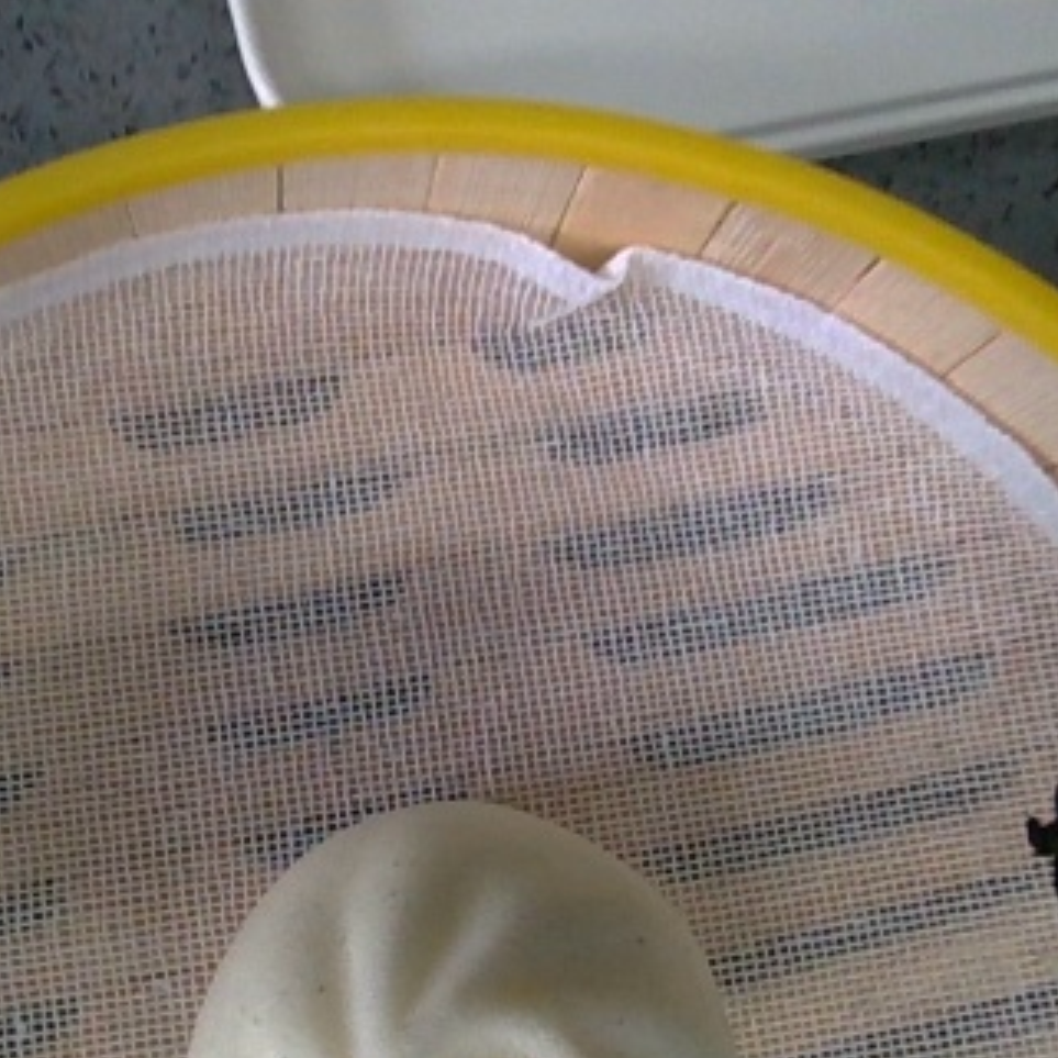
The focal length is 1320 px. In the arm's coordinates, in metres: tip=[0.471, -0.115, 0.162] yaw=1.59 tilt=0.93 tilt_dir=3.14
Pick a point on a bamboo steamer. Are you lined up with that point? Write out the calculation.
Bamboo steamer: at (644, 146)
Where the gripper would land if lowered straight down: (455, 878)
Offset right in the picture ≈ 0.019 m
Offset up in the picture ≈ 0.076 m
Picture right, in the arm's axes = (cos(yaw), sin(yaw)) = (cos(1.59), sin(1.59)) = (-0.019, 1.000)
Picture up, in the arm's axes = (-sin(yaw), cos(yaw)) = (-1.000, -0.019)
Move = offset right · picture right + offset up · picture up = 0.019 · (-0.019, 1.000) + 0.076 · (-1.000, -0.019) = (-0.076, 0.018) m
Target = tip + move = (0.471, -0.115) + (-0.076, 0.018) = (0.395, -0.097) m
Distance to move = √((-0.076)² + 0.018²) = 0.078 m
Lined up (within 0.02 m)? 0.078 ≥ 0.02, so no
